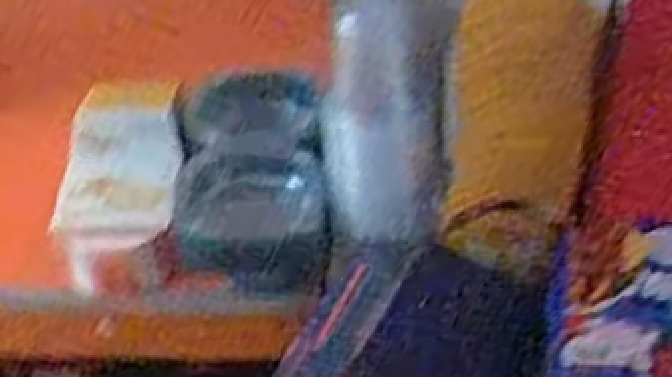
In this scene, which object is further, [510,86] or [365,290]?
[365,290]

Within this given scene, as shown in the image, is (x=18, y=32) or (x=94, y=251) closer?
(x=94, y=251)

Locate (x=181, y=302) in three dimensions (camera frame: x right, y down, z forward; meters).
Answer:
(-0.138, 0.102, 1.096)

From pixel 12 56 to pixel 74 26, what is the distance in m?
0.10

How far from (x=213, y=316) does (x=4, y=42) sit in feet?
1.79

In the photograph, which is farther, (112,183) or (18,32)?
(18,32)

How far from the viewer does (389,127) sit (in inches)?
38.12

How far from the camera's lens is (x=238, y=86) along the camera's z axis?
1162 mm

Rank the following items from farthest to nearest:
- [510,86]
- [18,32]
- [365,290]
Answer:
[18,32] > [365,290] > [510,86]

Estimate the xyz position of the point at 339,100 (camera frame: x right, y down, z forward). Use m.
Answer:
(0.003, -0.074, 1.038)

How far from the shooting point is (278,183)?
1.10 meters

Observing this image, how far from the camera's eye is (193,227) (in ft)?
3.55

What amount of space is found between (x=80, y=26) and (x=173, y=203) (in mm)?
444

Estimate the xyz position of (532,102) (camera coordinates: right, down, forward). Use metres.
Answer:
(0.152, -0.067, 0.961)

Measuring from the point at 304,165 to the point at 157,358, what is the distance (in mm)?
224

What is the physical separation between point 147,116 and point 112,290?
0.16m

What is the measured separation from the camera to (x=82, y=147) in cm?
111.6

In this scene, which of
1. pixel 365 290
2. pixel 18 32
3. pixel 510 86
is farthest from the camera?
pixel 18 32

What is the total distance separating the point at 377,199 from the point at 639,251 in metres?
0.21

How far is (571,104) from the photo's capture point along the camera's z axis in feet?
3.21

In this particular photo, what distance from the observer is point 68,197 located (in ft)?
3.59

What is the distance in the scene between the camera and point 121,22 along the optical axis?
1416mm

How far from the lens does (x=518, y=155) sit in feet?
3.26
